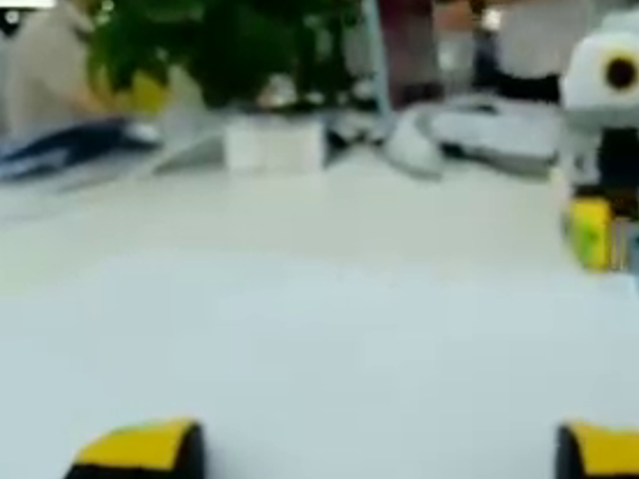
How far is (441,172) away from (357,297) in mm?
259

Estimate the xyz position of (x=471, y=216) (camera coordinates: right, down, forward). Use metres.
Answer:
(0.102, -0.015, 0.323)

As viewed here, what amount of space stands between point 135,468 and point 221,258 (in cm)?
18.1

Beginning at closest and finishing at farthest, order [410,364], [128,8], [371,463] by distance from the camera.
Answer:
[371,463] < [410,364] < [128,8]

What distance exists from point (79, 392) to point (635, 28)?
0.361 m

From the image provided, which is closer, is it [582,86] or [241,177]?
[582,86]

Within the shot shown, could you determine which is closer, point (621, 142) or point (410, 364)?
point (410, 364)

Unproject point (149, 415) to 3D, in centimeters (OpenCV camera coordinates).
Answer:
(-5.4, 5.4, 14.1)

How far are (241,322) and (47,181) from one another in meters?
0.370

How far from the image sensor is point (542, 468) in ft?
0.362

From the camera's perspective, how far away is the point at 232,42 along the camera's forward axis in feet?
1.437

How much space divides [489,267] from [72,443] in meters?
0.204

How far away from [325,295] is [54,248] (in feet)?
0.601

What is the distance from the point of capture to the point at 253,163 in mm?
476

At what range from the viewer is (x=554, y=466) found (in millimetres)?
106

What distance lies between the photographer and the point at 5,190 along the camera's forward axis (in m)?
0.443

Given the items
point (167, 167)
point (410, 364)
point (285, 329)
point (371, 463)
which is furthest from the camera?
point (167, 167)

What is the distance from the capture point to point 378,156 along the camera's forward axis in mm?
548

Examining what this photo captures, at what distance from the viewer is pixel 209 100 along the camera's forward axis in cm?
48.2

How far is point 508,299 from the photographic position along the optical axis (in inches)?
8.12

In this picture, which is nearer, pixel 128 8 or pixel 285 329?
pixel 285 329

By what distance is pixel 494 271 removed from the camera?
0.234 meters

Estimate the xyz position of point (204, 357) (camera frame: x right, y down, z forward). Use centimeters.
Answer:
(-4.2, 4.3, 17.4)
